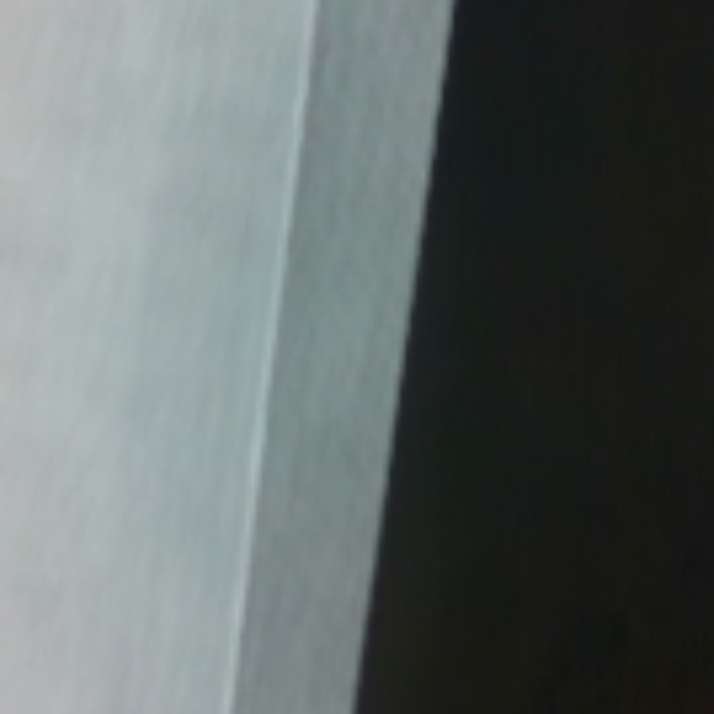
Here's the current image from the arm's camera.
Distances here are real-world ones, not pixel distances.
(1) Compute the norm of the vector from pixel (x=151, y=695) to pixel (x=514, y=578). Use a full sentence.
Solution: The distance of pixel (x=151, y=695) from pixel (x=514, y=578) is about 5.2 inches.
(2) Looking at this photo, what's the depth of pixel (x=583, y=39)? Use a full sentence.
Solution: The distance from the camera to pixel (x=583, y=39) is 14.9 inches.
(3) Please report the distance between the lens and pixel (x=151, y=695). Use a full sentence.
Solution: From the viewpoint of this photo, pixel (x=151, y=695) is 17.9 inches away.
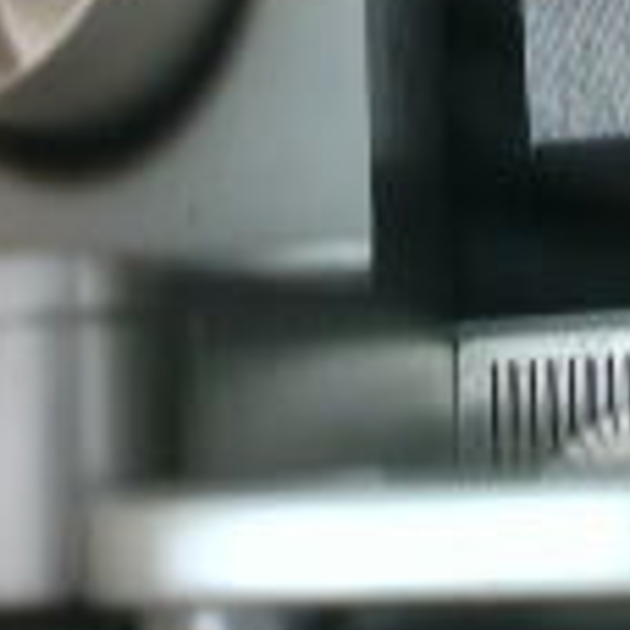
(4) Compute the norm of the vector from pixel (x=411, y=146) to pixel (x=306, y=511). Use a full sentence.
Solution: The distance of pixel (x=411, y=146) from pixel (x=306, y=511) is about 8.5 inches.
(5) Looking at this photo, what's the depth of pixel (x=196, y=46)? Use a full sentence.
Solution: The distance from the camera to pixel (x=196, y=46) is 11.8 inches.
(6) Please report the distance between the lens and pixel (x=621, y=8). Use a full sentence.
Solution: From the viewpoint of this photo, pixel (x=621, y=8) is 16.2 inches away.
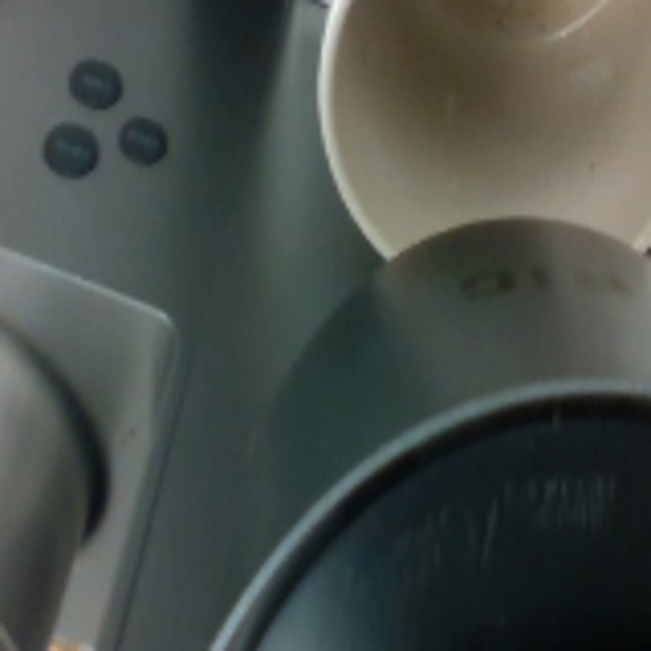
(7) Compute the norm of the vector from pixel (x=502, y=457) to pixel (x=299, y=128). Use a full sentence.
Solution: The distance of pixel (x=502, y=457) from pixel (x=299, y=128) is about 8.8 inches.
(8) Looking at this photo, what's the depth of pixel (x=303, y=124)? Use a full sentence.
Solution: The distance from the camera to pixel (x=303, y=124) is 13.0 inches.
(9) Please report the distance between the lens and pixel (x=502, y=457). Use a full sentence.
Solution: From the viewpoint of this photo, pixel (x=502, y=457) is 4.5 inches away.
